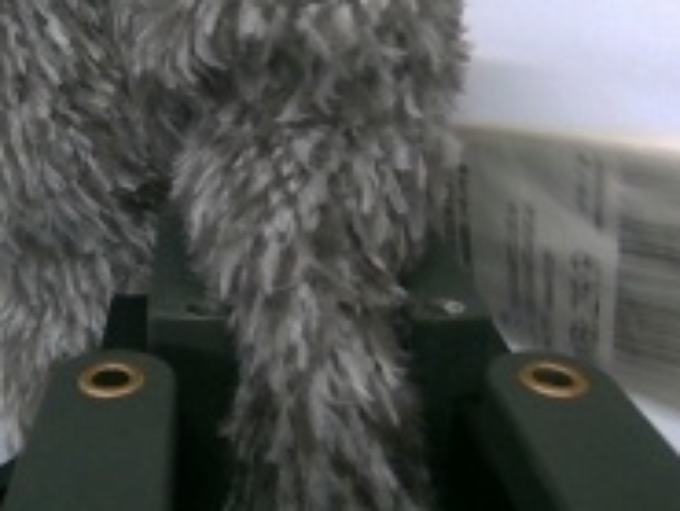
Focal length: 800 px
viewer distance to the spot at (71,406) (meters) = 0.067
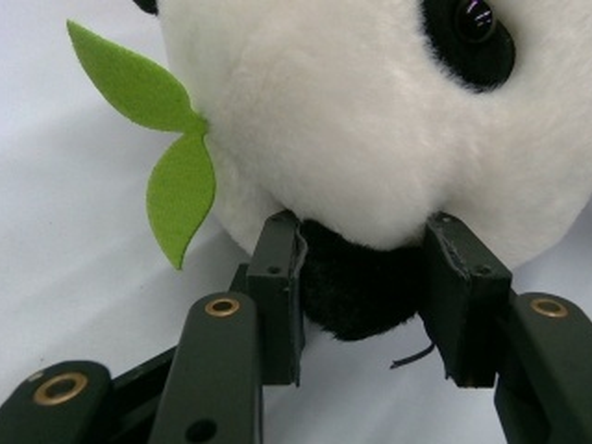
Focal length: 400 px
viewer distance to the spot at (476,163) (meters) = 0.104
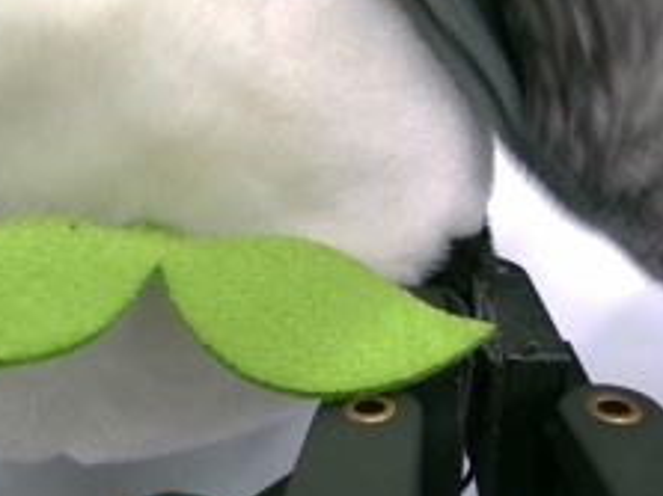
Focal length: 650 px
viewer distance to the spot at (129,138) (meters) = 0.105
